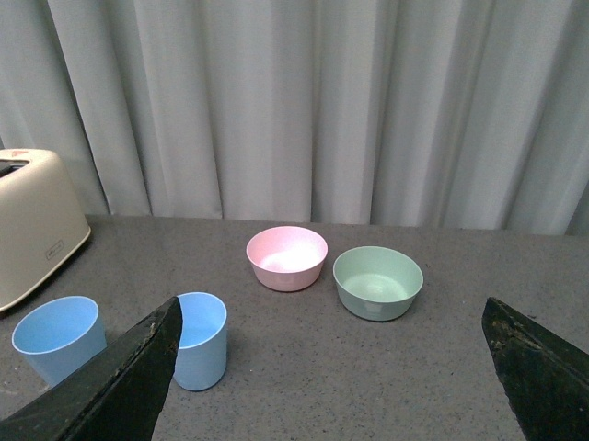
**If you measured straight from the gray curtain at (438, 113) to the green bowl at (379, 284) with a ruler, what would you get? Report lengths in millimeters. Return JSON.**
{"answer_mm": 293}

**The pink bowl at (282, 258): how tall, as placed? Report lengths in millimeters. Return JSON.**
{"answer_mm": 45}

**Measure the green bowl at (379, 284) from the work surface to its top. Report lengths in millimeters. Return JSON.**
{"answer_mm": 47}

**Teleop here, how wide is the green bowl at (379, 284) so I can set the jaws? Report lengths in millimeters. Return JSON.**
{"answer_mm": 115}

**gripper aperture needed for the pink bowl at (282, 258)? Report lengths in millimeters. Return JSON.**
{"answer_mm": 113}

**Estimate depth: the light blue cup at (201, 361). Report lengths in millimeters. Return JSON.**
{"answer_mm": 359}

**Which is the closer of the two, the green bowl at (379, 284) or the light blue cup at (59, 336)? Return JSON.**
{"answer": "light blue cup"}

